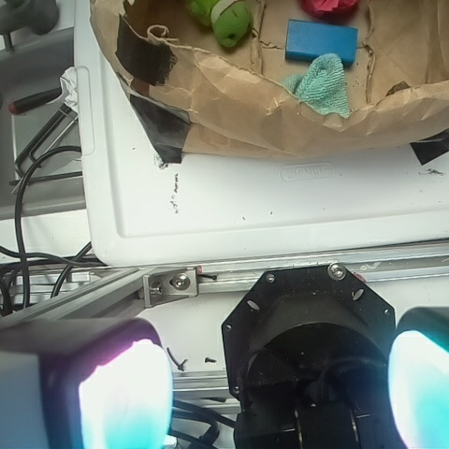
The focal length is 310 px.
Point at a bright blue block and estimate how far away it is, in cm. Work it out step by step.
Pixel: (310, 39)
Endpoints: (288, 39), (355, 46)
Span in pixels = √((355 - 288)² + (46 - 39)²) = 67 px
True span ≈ 6.0 cm
Depth = focal length × true span / span in pixels = 310 × 6.0 / 67 = 27.8 cm
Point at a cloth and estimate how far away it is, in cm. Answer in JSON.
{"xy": [320, 88], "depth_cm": 25.8}
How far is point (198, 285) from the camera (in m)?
0.289
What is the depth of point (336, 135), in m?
0.170
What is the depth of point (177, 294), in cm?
28.3
